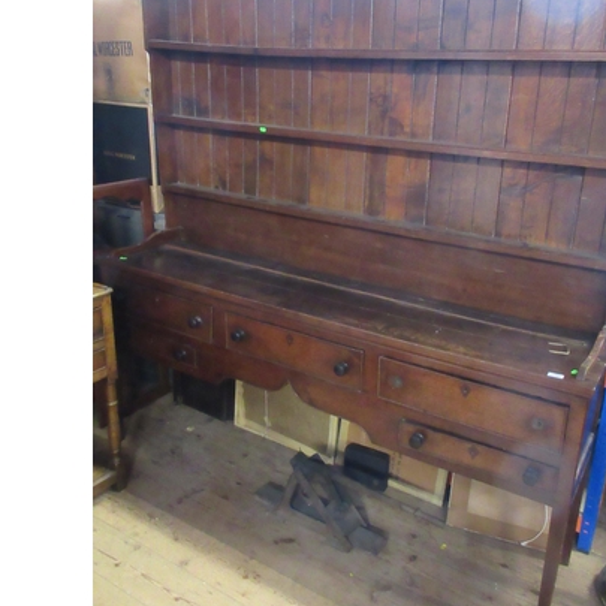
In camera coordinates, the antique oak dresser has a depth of 266 centimetres.
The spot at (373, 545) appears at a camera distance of 273 centimetres.
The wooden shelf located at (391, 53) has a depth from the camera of 252 centimetres.
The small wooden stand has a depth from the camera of 284 centimetres.
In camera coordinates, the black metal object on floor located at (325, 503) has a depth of 286 centimetres.
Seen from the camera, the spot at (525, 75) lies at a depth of 242 centimetres.
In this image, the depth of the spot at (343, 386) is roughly 250 centimetres.
